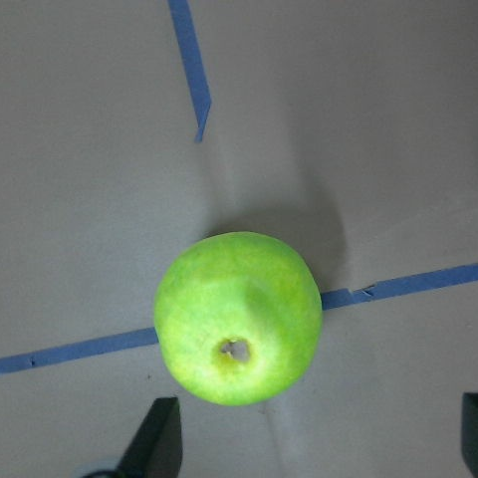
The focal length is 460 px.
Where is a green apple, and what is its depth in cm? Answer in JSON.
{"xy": [238, 303], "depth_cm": 19.3}
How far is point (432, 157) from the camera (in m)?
0.237
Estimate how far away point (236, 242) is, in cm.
20.9
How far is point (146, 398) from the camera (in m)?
0.274
